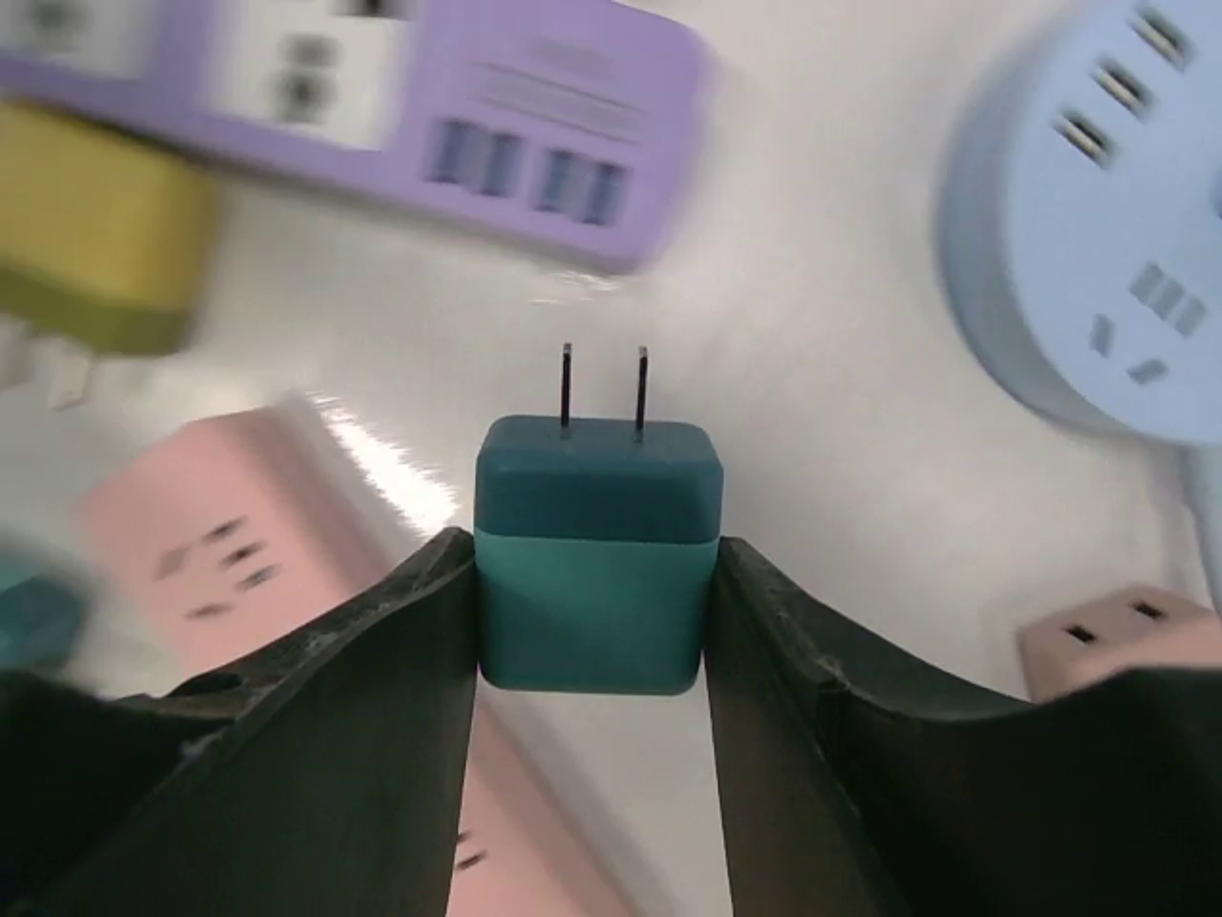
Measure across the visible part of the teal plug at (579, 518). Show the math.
Actual span ≈ 4.0 cm
Endpoints: (477, 516), (719, 523)
Apparent span = √((719 − 477)² + (523 − 516)²) = 242 px
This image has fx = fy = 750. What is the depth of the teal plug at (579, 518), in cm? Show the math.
Depth = focal length × actual span / apparent span = 750 × 4.0 / 242 = 12.4 cm
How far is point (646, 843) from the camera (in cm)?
21.1
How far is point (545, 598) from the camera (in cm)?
12.5
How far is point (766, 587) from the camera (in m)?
0.107
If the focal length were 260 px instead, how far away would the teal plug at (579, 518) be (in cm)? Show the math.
Depth = focal length × actual span / apparent span = 260 × 4.0 / 242 = 4.3 cm
